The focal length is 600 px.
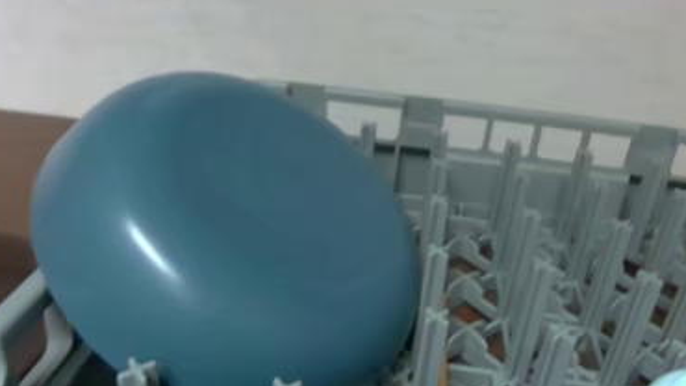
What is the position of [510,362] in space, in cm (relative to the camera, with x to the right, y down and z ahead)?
(9.3, 9.4, 32.2)

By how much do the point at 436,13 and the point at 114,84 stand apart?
331 millimetres

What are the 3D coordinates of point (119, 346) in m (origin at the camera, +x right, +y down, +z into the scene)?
(-0.083, 0.057, 0.229)

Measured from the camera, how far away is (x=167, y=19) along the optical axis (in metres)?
0.60

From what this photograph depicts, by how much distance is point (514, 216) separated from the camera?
462mm

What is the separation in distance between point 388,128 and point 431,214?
0.14 metres

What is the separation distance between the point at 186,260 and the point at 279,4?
15.71 inches

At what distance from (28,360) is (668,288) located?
400 mm

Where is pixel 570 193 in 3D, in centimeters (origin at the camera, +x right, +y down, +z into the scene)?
(18.3, 0.1, 47.1)

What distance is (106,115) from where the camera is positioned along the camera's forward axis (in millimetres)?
273

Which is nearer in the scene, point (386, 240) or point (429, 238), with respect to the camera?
point (386, 240)

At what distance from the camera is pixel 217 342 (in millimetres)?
226

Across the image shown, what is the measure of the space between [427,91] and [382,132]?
9.3 centimetres

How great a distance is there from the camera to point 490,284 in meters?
0.41

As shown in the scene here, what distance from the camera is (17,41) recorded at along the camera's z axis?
629 millimetres

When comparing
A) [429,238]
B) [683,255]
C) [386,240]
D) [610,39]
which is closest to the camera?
[386,240]

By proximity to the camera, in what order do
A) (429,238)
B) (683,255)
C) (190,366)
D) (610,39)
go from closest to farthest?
(190,366) < (429,238) < (683,255) < (610,39)

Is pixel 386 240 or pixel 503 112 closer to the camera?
pixel 386 240

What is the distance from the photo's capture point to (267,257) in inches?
9.82

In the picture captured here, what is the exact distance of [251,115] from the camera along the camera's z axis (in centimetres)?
31.1

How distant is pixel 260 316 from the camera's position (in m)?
0.23

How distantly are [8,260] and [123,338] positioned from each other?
232 millimetres

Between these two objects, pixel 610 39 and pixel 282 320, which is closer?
pixel 282 320
